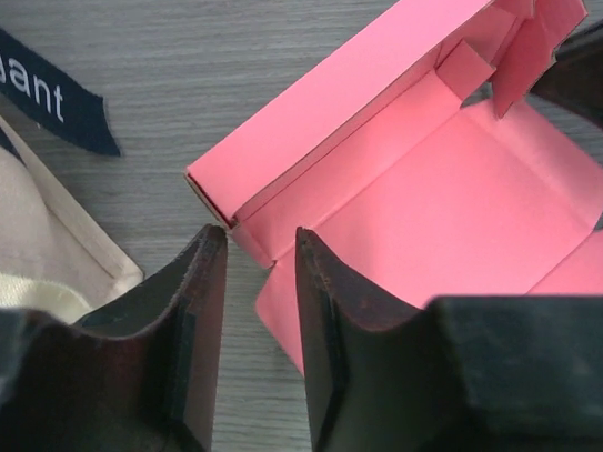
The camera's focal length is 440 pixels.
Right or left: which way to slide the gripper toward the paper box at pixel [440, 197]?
Right.

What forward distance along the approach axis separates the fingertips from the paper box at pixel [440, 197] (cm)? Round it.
Approx. 4 centimetres.

